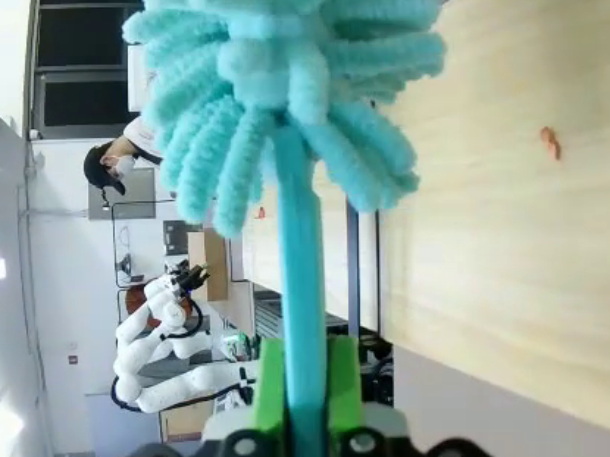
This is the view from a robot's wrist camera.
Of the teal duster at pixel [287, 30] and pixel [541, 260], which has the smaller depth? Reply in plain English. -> The teal duster at pixel [287, 30], it seems.
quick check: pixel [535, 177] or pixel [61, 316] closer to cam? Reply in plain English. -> Pixel [535, 177] sits closer.
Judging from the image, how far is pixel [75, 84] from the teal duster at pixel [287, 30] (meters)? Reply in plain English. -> I'd say 6.32 m.
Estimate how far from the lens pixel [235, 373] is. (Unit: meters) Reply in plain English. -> It's 2.27 m away.
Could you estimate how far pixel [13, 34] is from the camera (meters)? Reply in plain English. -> Looks like 4.85 m.
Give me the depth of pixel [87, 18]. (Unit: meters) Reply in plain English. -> Estimated at 5.52 m.
